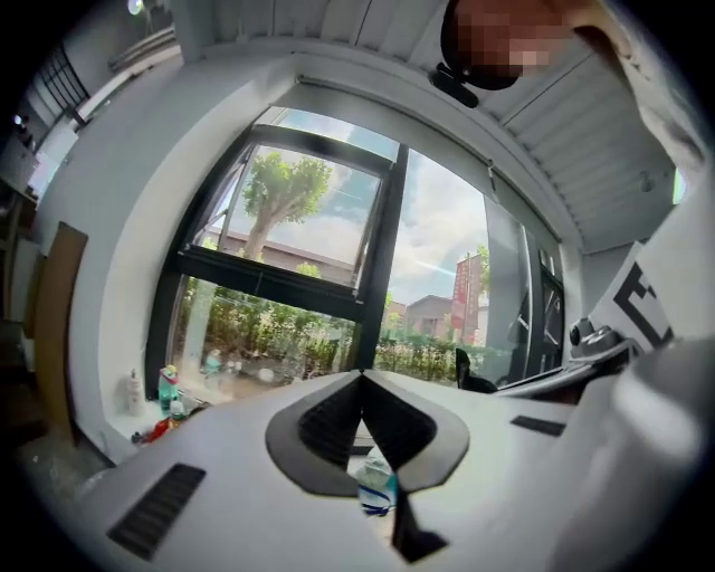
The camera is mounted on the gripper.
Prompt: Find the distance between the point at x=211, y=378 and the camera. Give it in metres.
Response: 0.627 m

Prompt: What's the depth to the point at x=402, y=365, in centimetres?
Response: 78.4 cm

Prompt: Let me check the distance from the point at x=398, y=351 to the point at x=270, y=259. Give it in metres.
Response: 0.735 m

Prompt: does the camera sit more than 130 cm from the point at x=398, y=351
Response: no

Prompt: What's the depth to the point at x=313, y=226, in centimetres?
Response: 76.7 cm

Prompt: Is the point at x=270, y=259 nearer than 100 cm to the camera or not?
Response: yes

